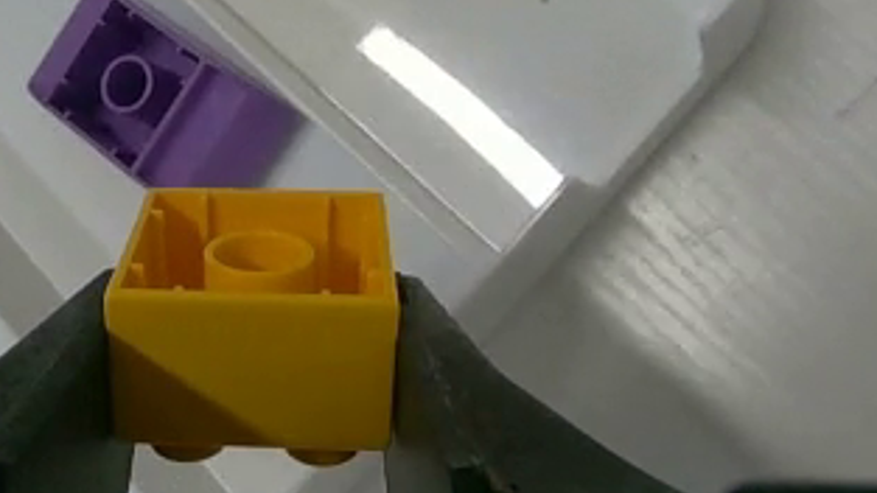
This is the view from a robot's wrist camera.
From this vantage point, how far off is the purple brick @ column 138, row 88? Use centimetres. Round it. About 25 centimetres.
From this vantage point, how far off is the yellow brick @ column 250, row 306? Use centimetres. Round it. About 12 centimetres.
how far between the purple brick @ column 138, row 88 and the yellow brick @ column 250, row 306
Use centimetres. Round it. It's about 14 centimetres.
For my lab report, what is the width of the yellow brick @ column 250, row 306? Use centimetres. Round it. About 3 centimetres, judging by the image.
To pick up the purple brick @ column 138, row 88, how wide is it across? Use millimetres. roughly 32 millimetres
